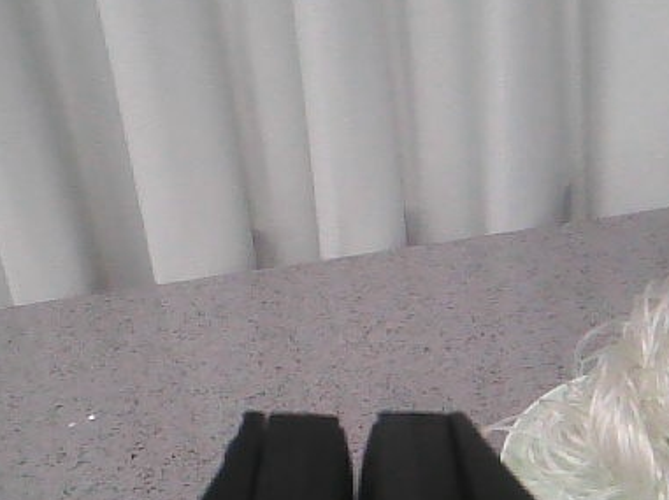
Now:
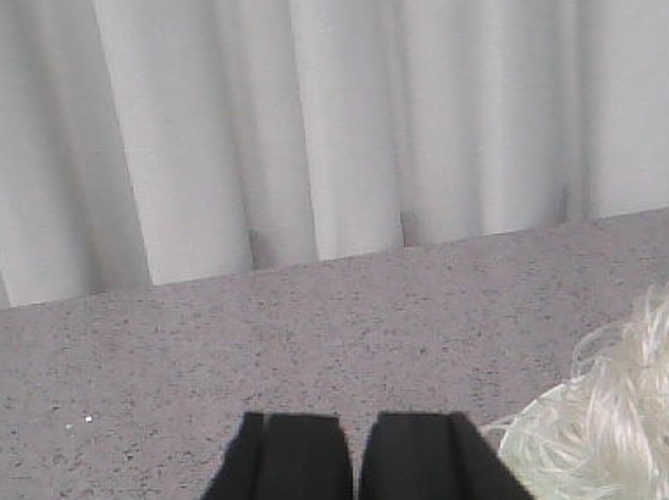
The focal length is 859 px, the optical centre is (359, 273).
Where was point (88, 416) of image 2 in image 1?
[91, 415]
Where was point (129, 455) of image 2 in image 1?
[132, 453]
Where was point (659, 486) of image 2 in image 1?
[662, 488]
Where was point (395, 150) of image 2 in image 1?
[398, 148]
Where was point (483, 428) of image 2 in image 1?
[486, 429]
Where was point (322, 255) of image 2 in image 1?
[325, 254]
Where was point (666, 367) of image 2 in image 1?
[666, 366]
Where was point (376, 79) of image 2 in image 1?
[379, 78]
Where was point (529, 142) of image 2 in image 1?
[532, 141]
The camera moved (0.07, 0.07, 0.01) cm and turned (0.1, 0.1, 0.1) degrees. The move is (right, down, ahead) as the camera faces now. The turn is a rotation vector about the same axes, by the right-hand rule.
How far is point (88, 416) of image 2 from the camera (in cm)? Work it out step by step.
Match in image 1: (91, 415)
Lens distortion: small
Without the rotation = (91, 415) rotated by (-0.1, -0.1, -0.1) degrees = (90, 417)
Shift in x = 90 - 88 = 2 px, too small to triangulate
Estimated depth ≈ 52.5 cm
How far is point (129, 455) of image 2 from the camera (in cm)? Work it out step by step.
Match in image 1: (132, 453)
Lens distortion: small
Without the rotation = (132, 453) rotated by (-0.1, -0.1, -0.1) degrees = (131, 455)
Shift in x = 131 - 129 = 2 px, too small to triangulate
Estimated depth ≈ 48.3 cm
